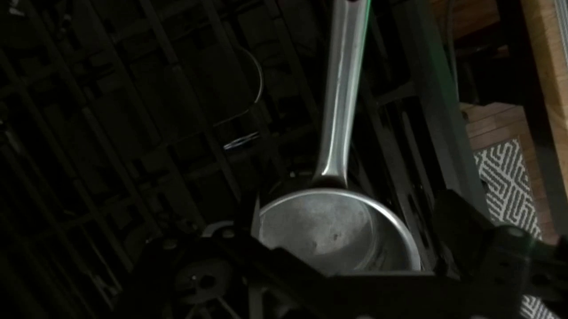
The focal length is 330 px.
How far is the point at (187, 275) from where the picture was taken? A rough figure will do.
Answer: 4 inches
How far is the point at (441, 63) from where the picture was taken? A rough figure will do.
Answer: 12 inches
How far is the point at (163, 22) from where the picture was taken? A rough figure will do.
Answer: 12 inches
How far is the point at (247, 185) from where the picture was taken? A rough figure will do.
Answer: 14 inches
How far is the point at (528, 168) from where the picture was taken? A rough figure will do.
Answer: 56 inches
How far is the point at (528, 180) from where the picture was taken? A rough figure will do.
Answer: 56 inches
